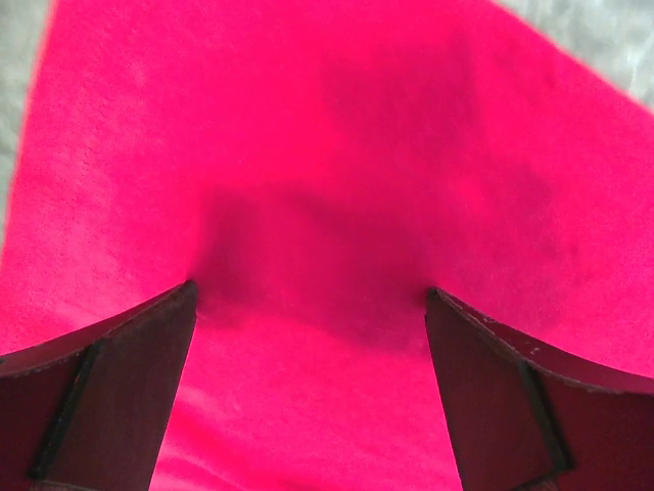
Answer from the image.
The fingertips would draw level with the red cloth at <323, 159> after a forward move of 0.019 m.
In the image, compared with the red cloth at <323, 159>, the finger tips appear lower.
